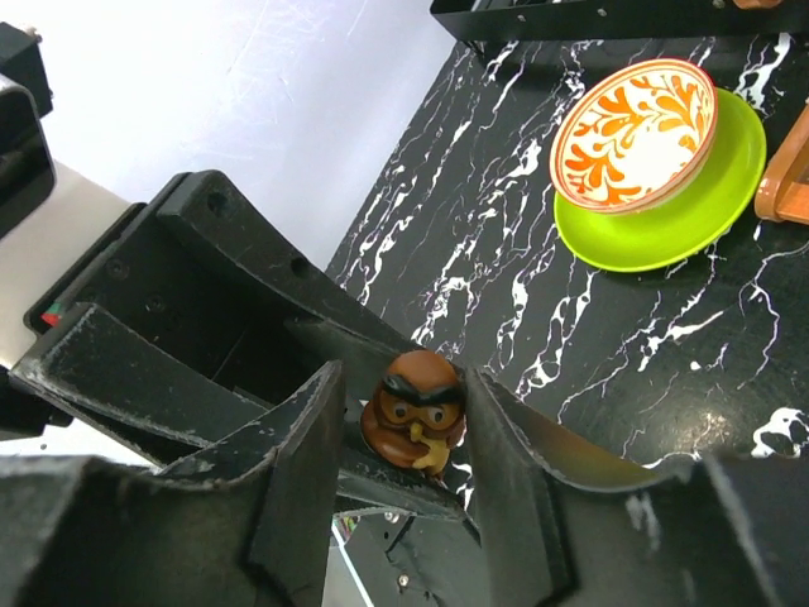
Horizontally, the red patterned bowl seen at <638, 133> is offset from the gripper to the right.
Lining my fingers up with the brown owl toy seen at <417, 402> takes a sideways move of 0.4 centimeters right.
